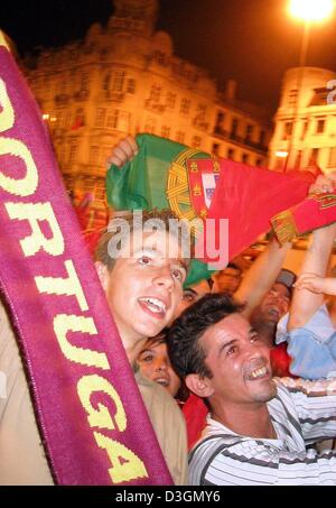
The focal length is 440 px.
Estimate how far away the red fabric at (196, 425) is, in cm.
137.0
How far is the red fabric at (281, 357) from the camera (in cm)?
166.3
